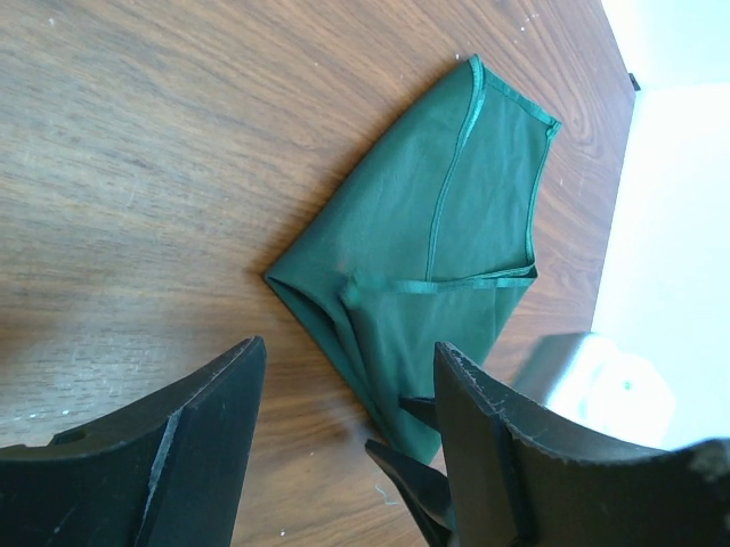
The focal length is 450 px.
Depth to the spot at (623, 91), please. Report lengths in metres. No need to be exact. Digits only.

0.66

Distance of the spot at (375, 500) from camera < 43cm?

yes

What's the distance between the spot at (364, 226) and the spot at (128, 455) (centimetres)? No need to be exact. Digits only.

21

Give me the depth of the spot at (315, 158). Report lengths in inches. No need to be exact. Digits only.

9

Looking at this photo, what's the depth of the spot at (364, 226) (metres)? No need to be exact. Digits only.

0.27

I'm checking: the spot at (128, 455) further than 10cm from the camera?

no

